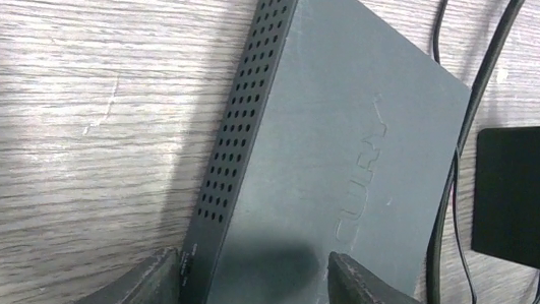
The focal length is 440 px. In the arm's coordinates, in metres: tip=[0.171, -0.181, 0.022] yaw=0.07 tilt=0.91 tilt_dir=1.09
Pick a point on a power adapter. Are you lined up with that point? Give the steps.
Power adapter: at (530, 159)
Spot straight below the gripper: (251, 260)
Offset right in the picture ≈ 0.156 m
Offset up in the picture ≈ 0.033 m
Picture right, in the arm's axes = (cos(yaw), sin(yaw)) = (cos(0.07), sin(0.07)) = (0.998, 0.070)
Picture up, in the arm's axes = (-sin(yaw), cos(yaw)) = (-0.070, 0.998)
Move = offset right × picture right + offset up × picture up = 0.156 × (0.998, 0.070) + 0.033 × (-0.070, 0.998) = (0.153, 0.044) m
New position = tip + move = (0.171, -0.181) + (0.153, 0.044) = (0.324, -0.137) m
Distance to move = √(0.153² + 0.044²) = 0.159 m
Lined up (within 0.02 m)? 0.159 ≥ 0.02, so no
